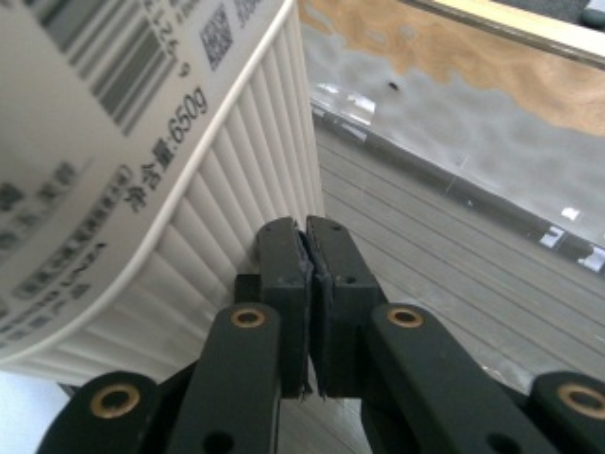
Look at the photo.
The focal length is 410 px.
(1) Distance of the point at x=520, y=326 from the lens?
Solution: Somewhere near 16.2cm.
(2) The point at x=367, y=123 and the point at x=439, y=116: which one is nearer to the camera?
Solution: The nearer one is the point at x=439, y=116.
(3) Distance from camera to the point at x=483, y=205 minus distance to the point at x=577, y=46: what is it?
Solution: That's about 6.2cm.
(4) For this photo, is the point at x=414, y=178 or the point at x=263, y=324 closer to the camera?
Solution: the point at x=263, y=324
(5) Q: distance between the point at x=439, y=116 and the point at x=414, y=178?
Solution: It comes to 3.1cm.
